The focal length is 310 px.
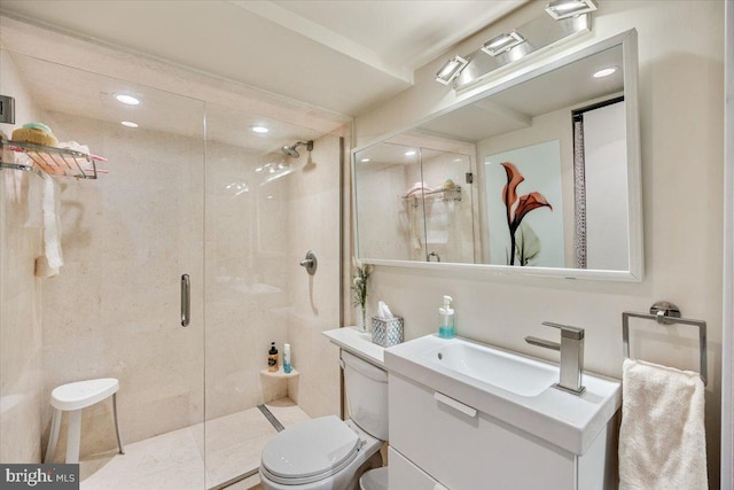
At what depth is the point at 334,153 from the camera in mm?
2223

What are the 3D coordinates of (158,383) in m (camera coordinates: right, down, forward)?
(-1.40, 0.93, 2.11)

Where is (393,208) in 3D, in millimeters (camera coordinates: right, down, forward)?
(153, -208, 1776)

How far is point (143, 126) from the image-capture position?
1949 millimetres

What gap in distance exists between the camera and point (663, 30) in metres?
0.91

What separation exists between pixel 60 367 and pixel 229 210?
4.30ft

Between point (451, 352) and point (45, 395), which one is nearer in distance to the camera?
point (451, 352)

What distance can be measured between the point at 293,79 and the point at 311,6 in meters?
0.45

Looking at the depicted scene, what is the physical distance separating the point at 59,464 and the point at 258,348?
115 cm

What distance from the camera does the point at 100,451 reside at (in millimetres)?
1899

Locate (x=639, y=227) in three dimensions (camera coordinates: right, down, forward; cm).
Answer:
(80, -5, 92)

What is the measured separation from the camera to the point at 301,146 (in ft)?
7.63

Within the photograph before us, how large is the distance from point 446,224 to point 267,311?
1571mm

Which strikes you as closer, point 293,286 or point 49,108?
point 49,108

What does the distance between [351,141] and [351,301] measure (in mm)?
1084

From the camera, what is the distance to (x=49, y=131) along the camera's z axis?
1468 mm

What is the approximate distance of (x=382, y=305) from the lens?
172cm

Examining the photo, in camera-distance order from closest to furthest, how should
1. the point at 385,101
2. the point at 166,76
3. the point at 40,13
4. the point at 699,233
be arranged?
the point at 699,233
the point at 40,13
the point at 166,76
the point at 385,101

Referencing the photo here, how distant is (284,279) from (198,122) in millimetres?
1202

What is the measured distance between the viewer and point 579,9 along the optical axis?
1020 millimetres

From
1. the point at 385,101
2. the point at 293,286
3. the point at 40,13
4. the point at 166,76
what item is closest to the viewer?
the point at 40,13

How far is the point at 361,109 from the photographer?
202cm

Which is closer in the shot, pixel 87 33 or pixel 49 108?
pixel 87 33
